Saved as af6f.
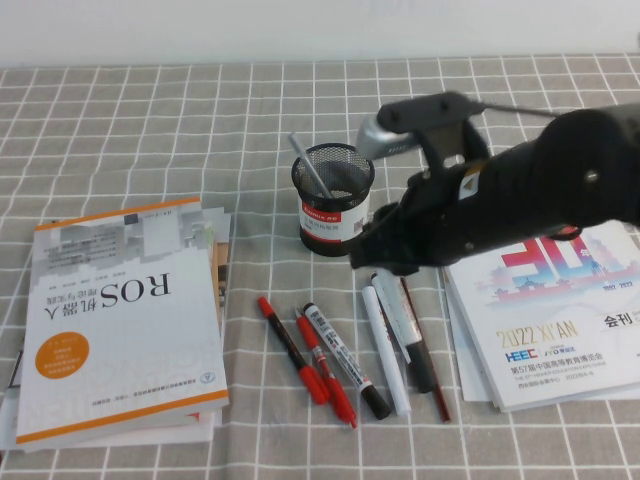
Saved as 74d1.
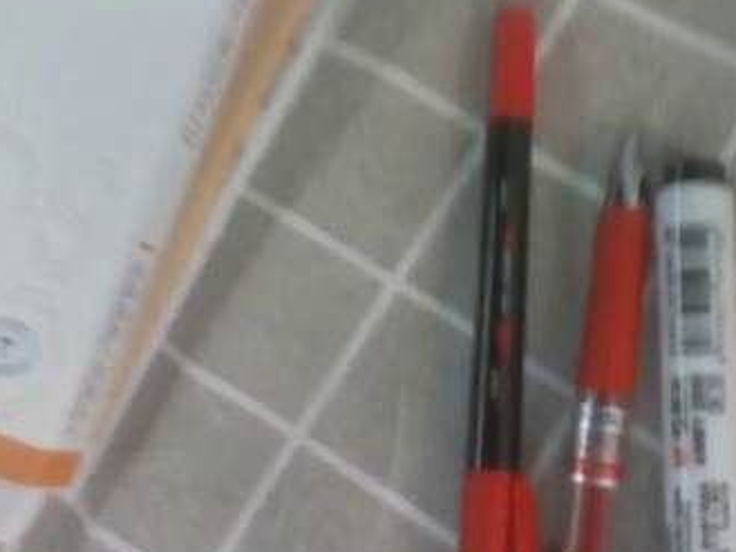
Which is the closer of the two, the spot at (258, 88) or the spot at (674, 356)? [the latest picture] That would be the spot at (674, 356).
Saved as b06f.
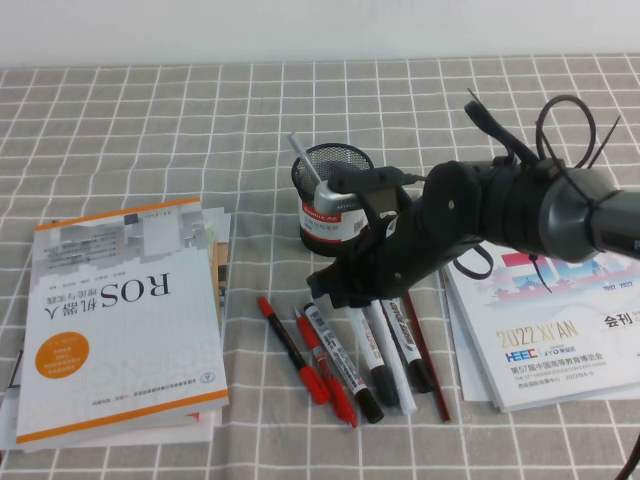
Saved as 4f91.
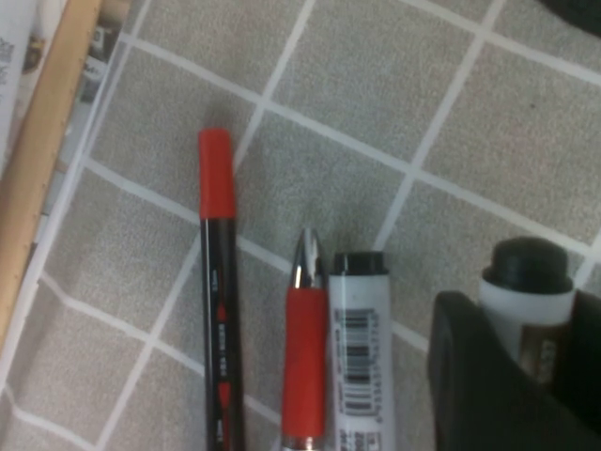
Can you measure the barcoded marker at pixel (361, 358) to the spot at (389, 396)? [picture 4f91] Roughly 12 millimetres in a straight line.
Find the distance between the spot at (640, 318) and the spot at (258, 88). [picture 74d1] 100 millimetres or so.
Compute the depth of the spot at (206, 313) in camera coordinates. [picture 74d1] It's 311 millimetres away.
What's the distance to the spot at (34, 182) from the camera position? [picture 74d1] Roughly 288 millimetres from the viewpoint.
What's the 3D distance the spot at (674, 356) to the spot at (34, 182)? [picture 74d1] They're about 136 millimetres apart.
